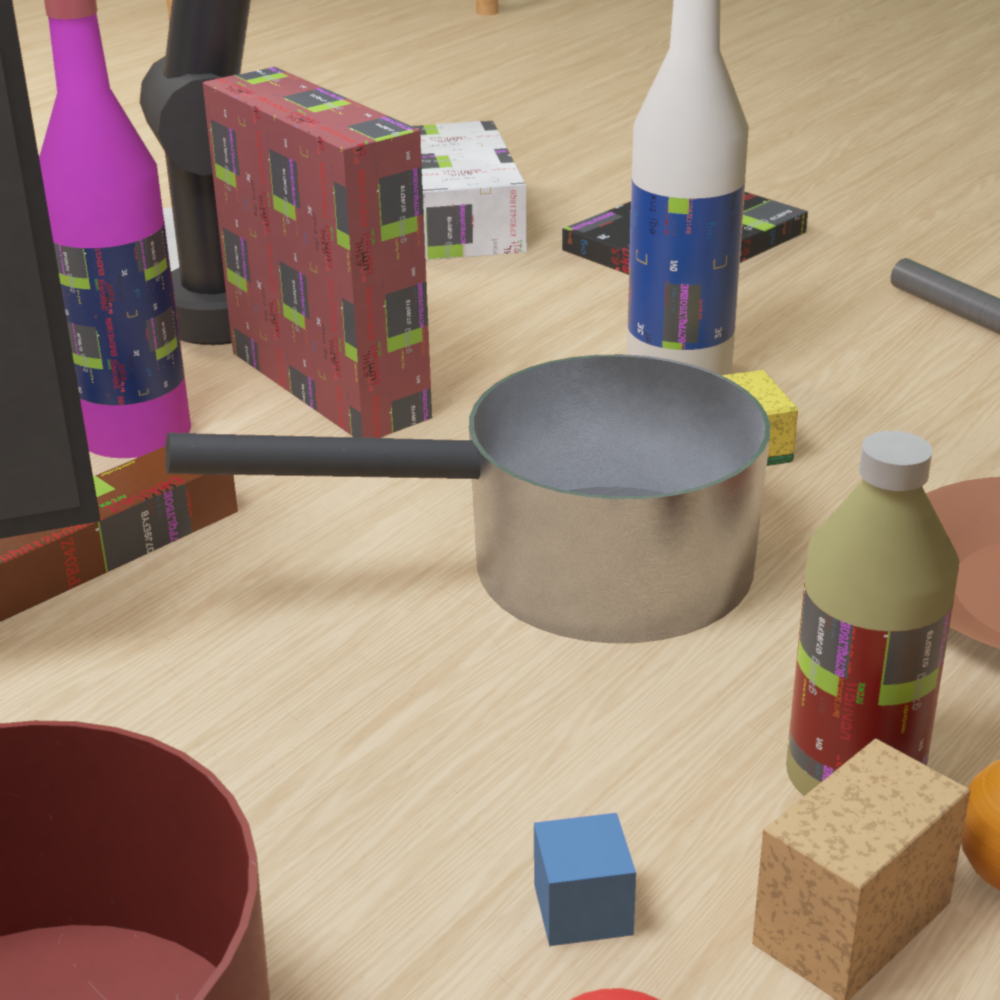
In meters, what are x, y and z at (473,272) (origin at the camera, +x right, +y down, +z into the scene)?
(-0.022, -0.188, 1.328)

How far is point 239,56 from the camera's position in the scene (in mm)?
1141

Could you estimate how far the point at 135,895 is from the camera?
2.284ft

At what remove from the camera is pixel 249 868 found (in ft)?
1.915

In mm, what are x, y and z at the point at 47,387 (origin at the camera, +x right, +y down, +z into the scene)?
(-222, -55, 788)

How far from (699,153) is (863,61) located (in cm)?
87.6

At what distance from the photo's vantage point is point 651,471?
3.324ft

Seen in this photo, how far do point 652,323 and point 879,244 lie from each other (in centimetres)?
35.1

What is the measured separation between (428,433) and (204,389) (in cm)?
17.8

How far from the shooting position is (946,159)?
5.058ft

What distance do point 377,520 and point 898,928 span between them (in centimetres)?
43.6

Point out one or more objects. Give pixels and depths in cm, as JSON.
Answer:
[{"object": "box", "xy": [470, 192], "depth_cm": 132.5}, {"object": "block", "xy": [584, 879], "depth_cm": 68.4}]

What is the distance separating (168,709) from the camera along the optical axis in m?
0.845

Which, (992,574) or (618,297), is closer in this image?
(992,574)

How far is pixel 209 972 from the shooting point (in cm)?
68.6

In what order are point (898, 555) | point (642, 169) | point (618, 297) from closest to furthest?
point (898, 555)
point (642, 169)
point (618, 297)

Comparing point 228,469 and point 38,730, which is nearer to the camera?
point 38,730

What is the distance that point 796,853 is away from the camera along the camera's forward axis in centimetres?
65.6
